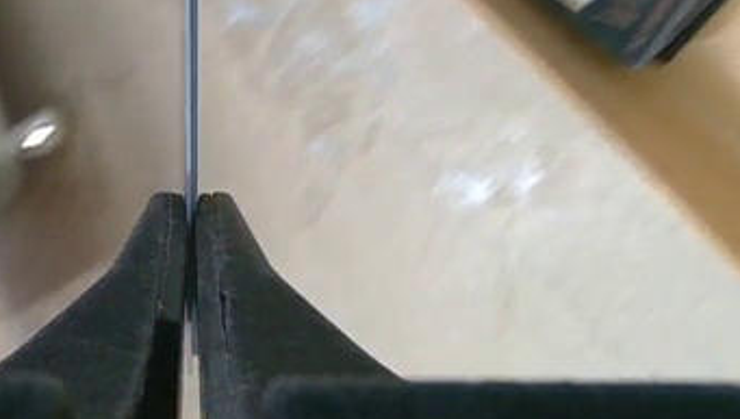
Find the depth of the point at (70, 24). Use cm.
49.5 centimetres
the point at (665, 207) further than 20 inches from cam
nope
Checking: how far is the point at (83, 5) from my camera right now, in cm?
48.5 centimetres
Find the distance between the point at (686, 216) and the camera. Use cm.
25.1 centimetres
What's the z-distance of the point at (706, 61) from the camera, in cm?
28.0 centimetres
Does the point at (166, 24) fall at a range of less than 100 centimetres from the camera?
yep
